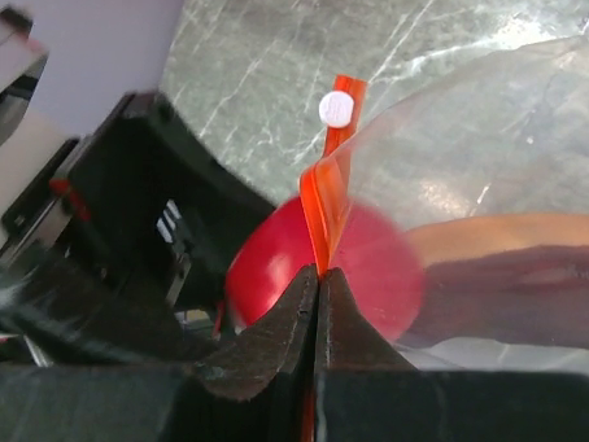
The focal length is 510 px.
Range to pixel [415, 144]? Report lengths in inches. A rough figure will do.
16 inches from the camera.
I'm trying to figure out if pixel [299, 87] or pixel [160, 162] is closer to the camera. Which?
Pixel [160, 162] is nearer.
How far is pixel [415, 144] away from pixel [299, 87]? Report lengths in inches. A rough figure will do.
About 7 inches apart.
